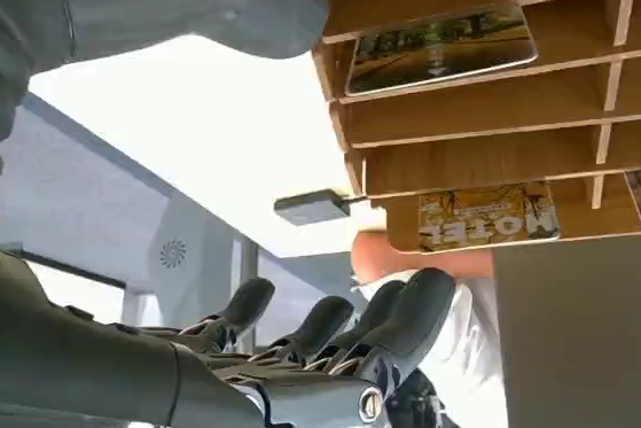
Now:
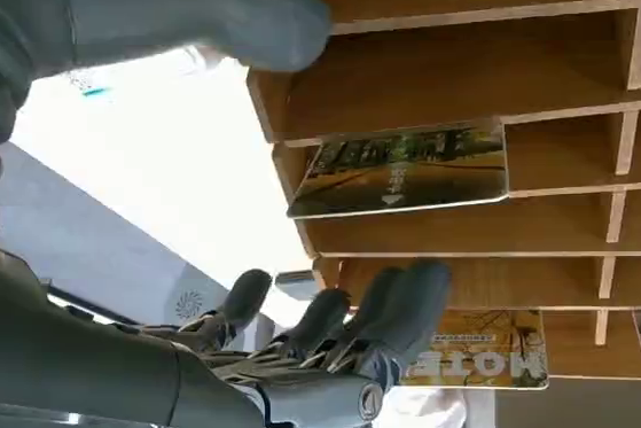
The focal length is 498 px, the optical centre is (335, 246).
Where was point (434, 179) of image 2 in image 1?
[469, 53]
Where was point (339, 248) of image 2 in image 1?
[374, 137]
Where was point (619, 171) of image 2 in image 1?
[617, 42]
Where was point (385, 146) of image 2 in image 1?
[418, 33]
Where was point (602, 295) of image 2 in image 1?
[599, 160]
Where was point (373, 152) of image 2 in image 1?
[407, 39]
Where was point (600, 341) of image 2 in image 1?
[595, 205]
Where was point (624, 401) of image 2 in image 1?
[608, 274]
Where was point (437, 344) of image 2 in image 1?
[460, 217]
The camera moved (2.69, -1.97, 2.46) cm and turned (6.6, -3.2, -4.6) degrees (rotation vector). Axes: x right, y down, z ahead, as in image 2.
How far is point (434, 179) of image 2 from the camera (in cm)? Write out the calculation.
In image 1: (469, 53)
Lens distortion: small
Corrected for the turn = (469, 53) rotated by (-6.6, 3.2, 4.6) degrees = (507, 126)
Shift in x = 507 − 434 = 73 px
Pixels from centre = 507 − 335 = 172 px
Depth = (focal length × move right − pixels from centre × move ahead) / shift = (498 × 2.69 − 172 × 2.46) / 73 = (1339.62 − 423.12) / 73 = 916.5 / 73 = 12.6 cm
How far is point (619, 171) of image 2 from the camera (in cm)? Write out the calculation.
In image 1: (617, 42)
Lens distortion: small
Corrected for the turn = (617, 42) rotated by (-6.6, 3.2, 4.6) degrees = (657, 124)
Shift in y = 124 − 171 = -47 px
Pixels from centre = 124 − 246 = -122 px
Depth = (focal length × move down − pixels from centre × move ahead) / shift = (498 × (-1.97) − (-122) × 2.46) / (-47) = (-981.06 − (-300.12)) / (-47) = -680.94 / (-47) = 14.5 cm
